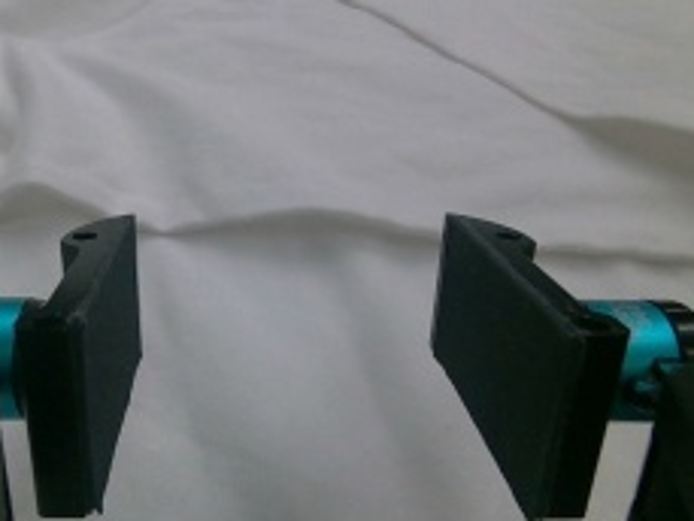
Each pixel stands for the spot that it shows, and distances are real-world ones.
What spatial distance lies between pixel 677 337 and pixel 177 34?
0.20 metres

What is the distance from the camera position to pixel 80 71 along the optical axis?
21.4 cm

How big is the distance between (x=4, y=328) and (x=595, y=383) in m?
0.07

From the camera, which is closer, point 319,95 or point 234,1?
point 319,95

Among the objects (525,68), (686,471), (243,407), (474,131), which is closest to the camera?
(686,471)

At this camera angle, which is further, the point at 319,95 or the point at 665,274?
the point at 319,95

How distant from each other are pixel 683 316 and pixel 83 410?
0.07m

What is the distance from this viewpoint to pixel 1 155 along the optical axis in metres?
0.18

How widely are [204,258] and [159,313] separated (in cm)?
2.1

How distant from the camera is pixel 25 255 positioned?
0.521 feet

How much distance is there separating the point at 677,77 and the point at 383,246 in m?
0.15

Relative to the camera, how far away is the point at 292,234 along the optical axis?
0.18 metres

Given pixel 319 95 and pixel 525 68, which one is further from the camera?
pixel 525 68

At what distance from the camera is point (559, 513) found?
8.5 cm

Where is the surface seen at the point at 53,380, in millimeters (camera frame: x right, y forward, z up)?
(-34, 72, -14)

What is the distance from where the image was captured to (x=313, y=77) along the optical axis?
230 mm

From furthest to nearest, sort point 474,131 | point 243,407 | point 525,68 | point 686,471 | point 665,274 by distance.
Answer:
point 525,68
point 474,131
point 665,274
point 243,407
point 686,471

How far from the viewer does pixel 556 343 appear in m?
0.08

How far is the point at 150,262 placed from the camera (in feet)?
0.53

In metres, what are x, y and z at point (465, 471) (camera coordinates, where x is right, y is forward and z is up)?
(0.023, 0.141, -0.043)

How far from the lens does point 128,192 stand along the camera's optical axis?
0.585 feet

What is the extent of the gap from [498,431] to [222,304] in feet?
0.27

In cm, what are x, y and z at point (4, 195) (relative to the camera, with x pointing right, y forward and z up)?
(-9.6, 17.2, 1.8)
